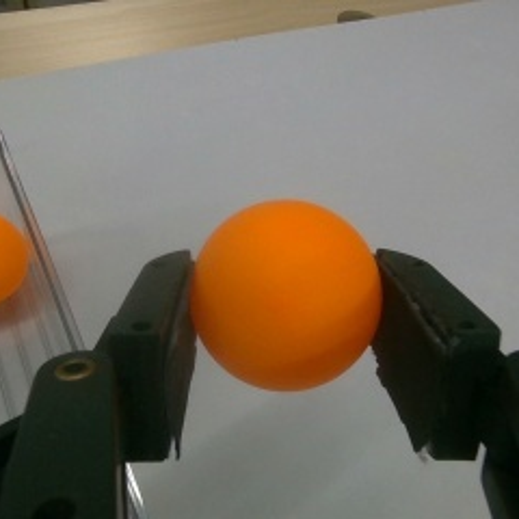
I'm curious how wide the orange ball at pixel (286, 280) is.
1.4 inches.
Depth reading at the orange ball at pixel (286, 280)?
2.9 inches.
